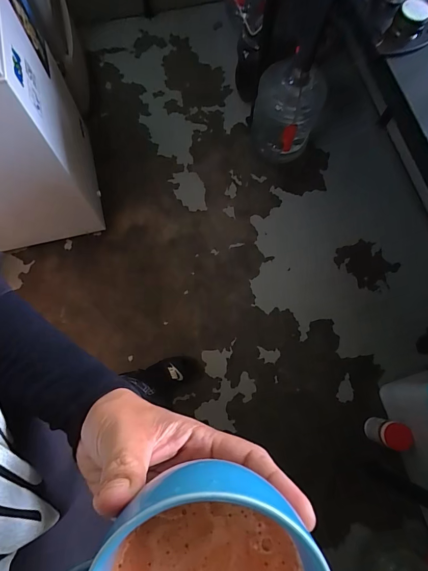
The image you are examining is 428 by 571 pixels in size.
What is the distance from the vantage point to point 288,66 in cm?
131.7

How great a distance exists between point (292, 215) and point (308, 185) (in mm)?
185

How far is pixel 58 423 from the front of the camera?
0.275 m

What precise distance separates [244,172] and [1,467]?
161.6 cm

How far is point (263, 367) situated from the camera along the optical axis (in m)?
1.404

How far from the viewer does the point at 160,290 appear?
1.491 meters

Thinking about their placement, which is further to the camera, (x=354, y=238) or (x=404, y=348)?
(x=354, y=238)

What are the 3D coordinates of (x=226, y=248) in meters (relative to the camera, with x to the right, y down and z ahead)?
(0.061, -0.175, 1.547)

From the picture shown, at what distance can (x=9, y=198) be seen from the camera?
4.535 ft

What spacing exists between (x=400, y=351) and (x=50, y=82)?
5.371 feet

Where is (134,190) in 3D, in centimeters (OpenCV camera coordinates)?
(-38.7, -46.1, 160.8)

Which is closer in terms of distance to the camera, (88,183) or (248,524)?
(248,524)

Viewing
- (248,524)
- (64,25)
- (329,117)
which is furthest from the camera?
(329,117)

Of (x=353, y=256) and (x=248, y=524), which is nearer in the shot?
(x=248, y=524)

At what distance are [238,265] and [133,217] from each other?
541mm

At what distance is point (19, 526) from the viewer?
0.677ft

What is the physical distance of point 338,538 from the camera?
1.242m

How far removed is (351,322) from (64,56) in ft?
5.302

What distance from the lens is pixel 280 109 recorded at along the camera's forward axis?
137.2 cm

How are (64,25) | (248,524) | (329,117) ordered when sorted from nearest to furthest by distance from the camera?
(248,524)
(64,25)
(329,117)

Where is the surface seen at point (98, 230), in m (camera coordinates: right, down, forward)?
(-0.511, -0.243, 1.470)

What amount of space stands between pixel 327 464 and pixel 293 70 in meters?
1.568

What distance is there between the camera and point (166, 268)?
1.520 metres
